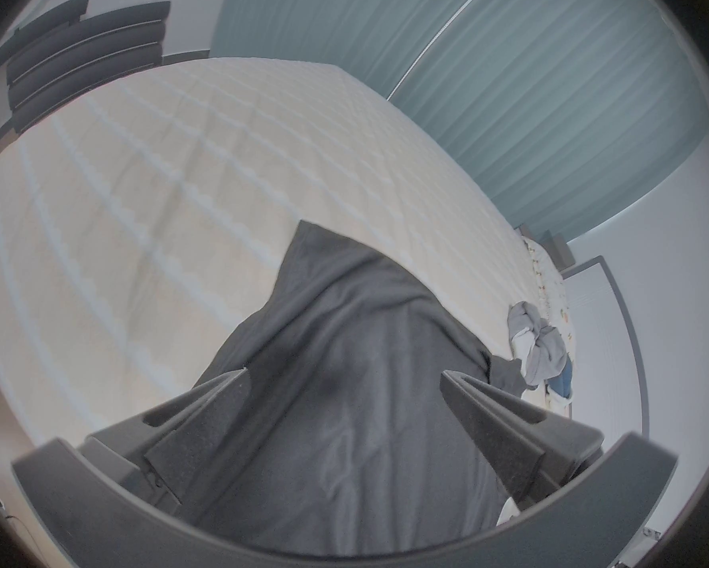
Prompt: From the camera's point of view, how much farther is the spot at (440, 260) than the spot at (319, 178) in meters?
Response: 0.090

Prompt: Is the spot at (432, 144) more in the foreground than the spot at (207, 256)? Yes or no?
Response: no

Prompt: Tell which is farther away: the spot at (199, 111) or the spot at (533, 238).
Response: spot at (533, 238)

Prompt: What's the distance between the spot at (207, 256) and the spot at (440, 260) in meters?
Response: 0.383

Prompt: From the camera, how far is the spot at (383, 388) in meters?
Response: 0.219

